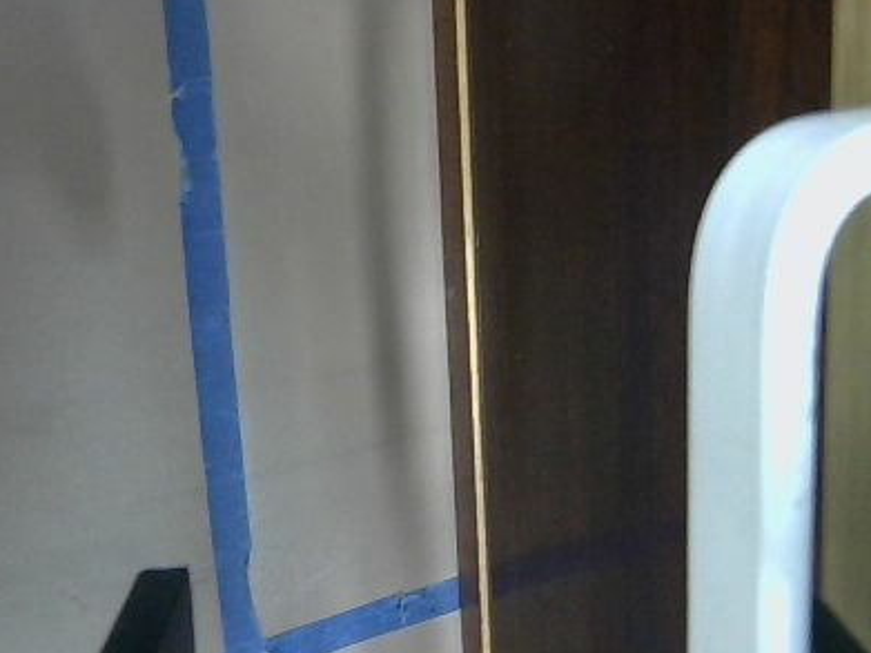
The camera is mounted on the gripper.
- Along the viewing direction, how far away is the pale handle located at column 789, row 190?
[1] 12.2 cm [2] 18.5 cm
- [1]
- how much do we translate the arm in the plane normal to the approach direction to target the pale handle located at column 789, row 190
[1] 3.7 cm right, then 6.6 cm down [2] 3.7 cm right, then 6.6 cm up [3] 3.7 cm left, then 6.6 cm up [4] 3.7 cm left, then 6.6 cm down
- [2]
